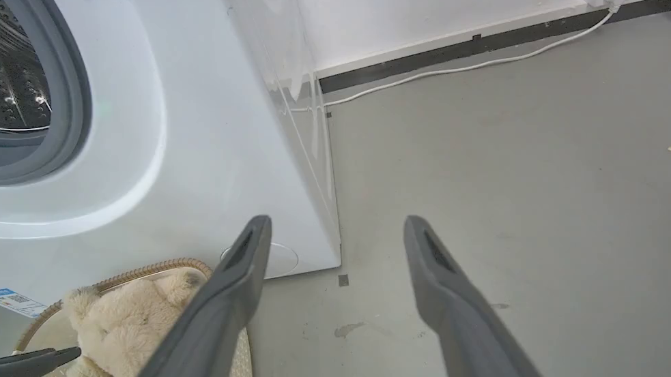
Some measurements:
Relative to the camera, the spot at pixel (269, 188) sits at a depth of 37.5 centimetres.
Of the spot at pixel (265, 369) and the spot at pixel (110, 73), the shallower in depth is the spot at pixel (110, 73).
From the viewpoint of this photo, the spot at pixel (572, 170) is 58.3 centimetres away.
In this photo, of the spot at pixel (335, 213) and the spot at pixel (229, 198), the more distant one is the spot at pixel (335, 213).
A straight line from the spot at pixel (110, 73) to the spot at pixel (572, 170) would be 67.8 centimetres long.
